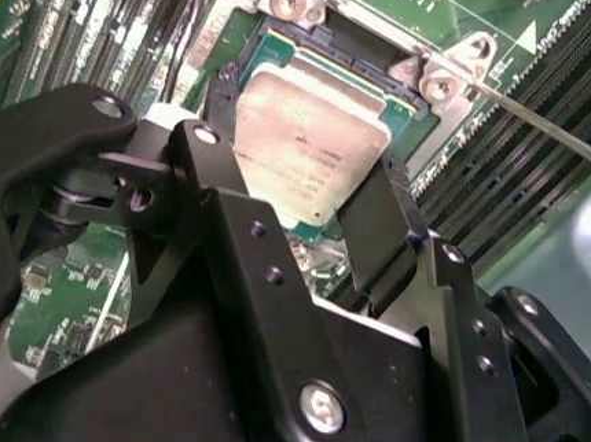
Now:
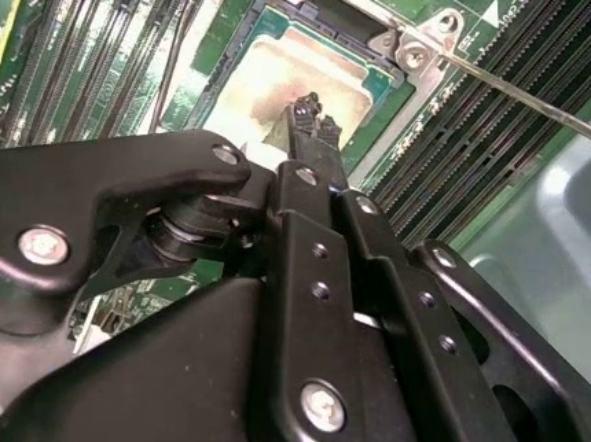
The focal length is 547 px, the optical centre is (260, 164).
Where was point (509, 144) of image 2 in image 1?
[543, 180]
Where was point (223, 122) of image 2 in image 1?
hidden
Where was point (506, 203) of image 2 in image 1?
[537, 241]
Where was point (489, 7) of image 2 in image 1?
[526, 30]
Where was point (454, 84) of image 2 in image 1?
[483, 114]
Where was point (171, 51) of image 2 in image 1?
[167, 80]
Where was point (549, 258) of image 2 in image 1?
[588, 308]
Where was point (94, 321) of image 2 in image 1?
hidden
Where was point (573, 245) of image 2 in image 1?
out of view
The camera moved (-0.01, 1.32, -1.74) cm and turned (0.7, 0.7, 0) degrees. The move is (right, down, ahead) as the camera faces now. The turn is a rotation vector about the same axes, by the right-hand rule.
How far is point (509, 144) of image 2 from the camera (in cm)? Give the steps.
Match in image 1: (543, 180)
Lens distortion: small
With the camera's turn undone = (543, 180) rotated by (-0.7, -0.7, 0) degrees = (535, 187)
Parallax in y = 187 − 144 = 43 px
Pixels from centre = 187 − 164 = 23 px
Depth = (focal length × move down − pixels from centre × move ahead) ÷ parallax = (547 × 1.32 − 23 × (-1.74)) ÷ 43 = (722.04 − (-40.02)) ÷ 43 = 762.06 ÷ 43 = 17.7 cm
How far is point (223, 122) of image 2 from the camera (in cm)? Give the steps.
Match in image 1: hidden, so can't triangulate
Depth ≈ 17.0 cm
